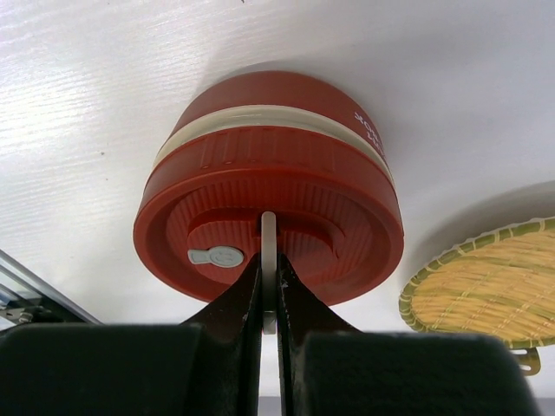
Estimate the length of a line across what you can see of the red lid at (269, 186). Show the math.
True span ≈ 9.3 cm
Edges: (147, 183), (393, 190)
Span in pixels = √((393 − 147)² + (190 − 183)²) = 246 px
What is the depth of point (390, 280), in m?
0.272
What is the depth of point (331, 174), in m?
0.108
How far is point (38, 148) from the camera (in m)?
0.199
